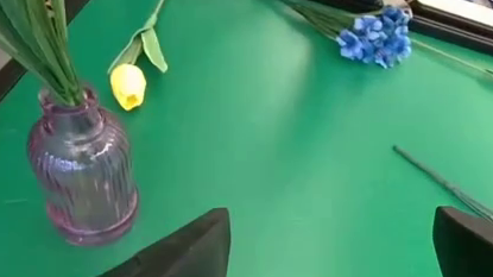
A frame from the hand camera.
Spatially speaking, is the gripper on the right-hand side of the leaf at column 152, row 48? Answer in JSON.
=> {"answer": true}
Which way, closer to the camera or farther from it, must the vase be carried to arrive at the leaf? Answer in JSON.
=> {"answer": "farther"}
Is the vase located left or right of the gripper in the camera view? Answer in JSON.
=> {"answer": "left"}
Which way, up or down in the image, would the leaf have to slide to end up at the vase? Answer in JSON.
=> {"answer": "down"}
